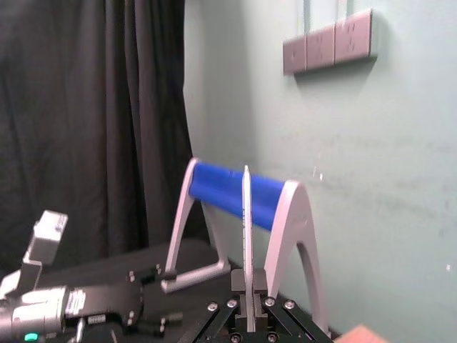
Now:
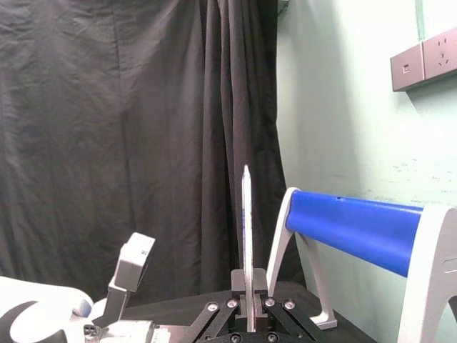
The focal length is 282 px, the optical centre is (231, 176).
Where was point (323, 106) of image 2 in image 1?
[228, 77]
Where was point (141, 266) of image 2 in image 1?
[57, 241]
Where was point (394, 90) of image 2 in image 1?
[284, 73]
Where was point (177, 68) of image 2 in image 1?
[71, 15]
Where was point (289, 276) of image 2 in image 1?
[194, 232]
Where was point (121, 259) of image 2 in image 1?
[36, 237]
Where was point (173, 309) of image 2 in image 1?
[82, 273]
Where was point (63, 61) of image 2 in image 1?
out of view
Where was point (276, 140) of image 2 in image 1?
[183, 106]
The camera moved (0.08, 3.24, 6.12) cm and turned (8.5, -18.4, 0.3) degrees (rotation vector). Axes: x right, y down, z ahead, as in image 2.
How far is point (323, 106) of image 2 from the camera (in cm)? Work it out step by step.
In image 1: (228, 77)
Lens distortion: small
Corrected for the turn = (228, 77) rotated by (-8.5, 18.4, -0.3) degrees = (319, 118)
Parallax in y = 118 − 106 = 12 px
Pixels from centre = 118 − 176 = -58 px
Depth = (focal length × move down − pixels from centre × move ahead) ÷ parallax = (282 × 3.24 − (-58) × 6.12) ÷ 12 = (913.68 − (-354.96)) ÷ 12 = 1268.64 ÷ 12 = 105.7 cm
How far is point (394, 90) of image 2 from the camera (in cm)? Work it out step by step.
In image 1: (284, 73)
Lens distortion: small
Corrected for the turn = (284, 73) rotated by (-8.5, 18.4, -0.3) degrees = (382, 109)
Parallax in y = 109 − 90 = 19 px
Pixels from centre = 109 − 176 = -67 px
Depth = (focal length × move down − pixels from centre × move ahead) ÷ parallax = (282 × 3.24 − (-67) × 6.12) ÷ 19 = (913.68 − (-410.04)) ÷ 19 = 1323.72 ÷ 19 = 69.7 cm
